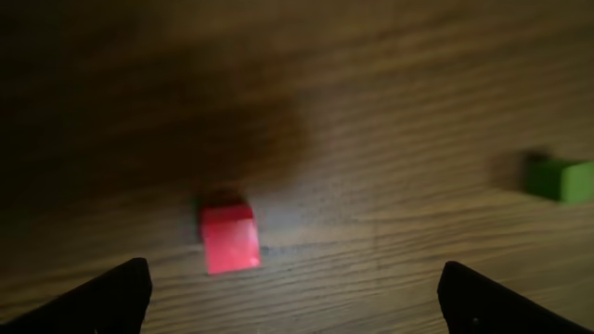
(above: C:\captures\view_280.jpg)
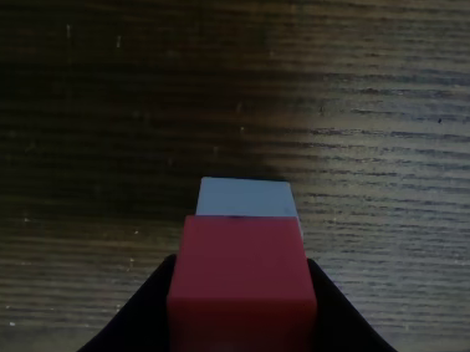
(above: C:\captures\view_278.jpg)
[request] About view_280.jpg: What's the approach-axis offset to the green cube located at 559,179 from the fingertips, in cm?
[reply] about 10.9 centimetres
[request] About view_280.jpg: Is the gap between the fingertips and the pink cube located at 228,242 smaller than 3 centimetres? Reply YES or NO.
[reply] NO
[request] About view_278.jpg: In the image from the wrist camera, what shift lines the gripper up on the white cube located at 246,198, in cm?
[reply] 0.2 centimetres to the right, 1.4 centimetres up
